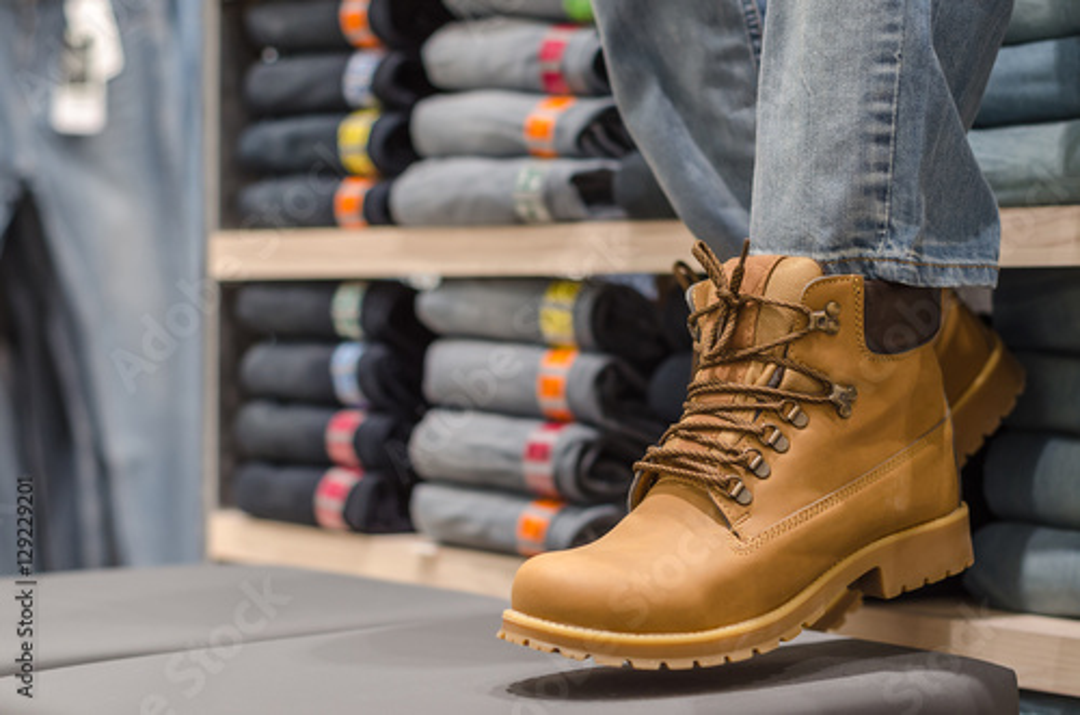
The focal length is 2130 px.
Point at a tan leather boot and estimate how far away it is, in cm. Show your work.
Position in the image: (763, 487)
Edge pixels: (569, 655), (932, 344)
Span in the image = sqrt((932 - 569)^2 + (655 - 344)^2) = 478 px
True span: about 27.2 cm
Depth = focal length * true span / span in the image = 2130 * 27.2 / 478 = 121.2 cm
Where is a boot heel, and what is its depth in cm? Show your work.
Position in the image: (921, 556)
Edge pixels: (862, 590), (968, 528)
Span in the image = sqrt((968 - 862)^2 + (590 - 528)^2) = 123 px
True span: about 7.4 cm
Depth = focal length * true span / span in the image = 2130 * 7.4 / 123 = 128.1 cm
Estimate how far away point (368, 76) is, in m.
1.926
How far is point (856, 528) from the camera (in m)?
1.236
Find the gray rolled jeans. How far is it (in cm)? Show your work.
Position in the image: (510, 126)
Edge pixels: (411, 124), (623, 128)
Span in the image = sqrt((623 - 411)^2 + (128 - 124)^2) = 212 px
True span: about 17.7 cm
Depth = focal length * true span / span in the image = 2130 * 17.7 / 212 = 177.8 cm
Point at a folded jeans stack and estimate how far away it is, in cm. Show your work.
Position in the image: (532, 411)
Edge pixels: (482, 547), (579, 281)
Span in the image = sqrt((579 - 482)^2 + (547 - 281)^2) = 283 px
True span: about 23.0 cm
Depth = focal length * true span / span in the image = 2130 * 23.0 / 283 = 173.1 cm
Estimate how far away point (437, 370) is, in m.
1.833
